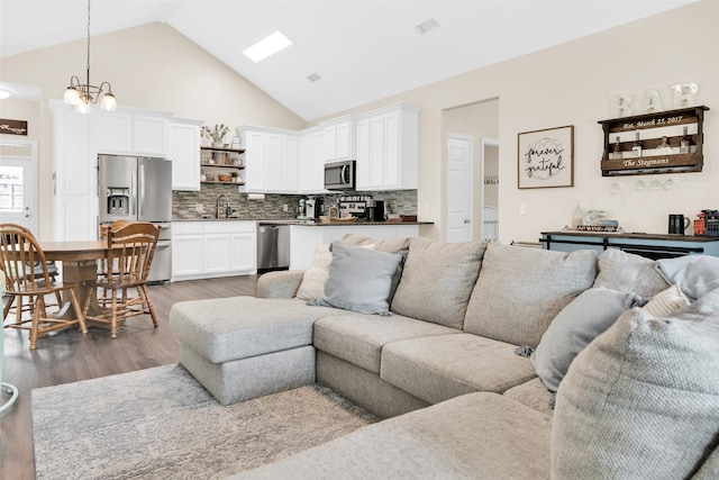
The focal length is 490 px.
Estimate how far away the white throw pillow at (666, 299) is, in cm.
149.0
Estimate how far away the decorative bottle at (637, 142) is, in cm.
438.3
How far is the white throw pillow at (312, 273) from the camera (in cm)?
334.2
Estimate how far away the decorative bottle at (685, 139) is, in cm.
409.0
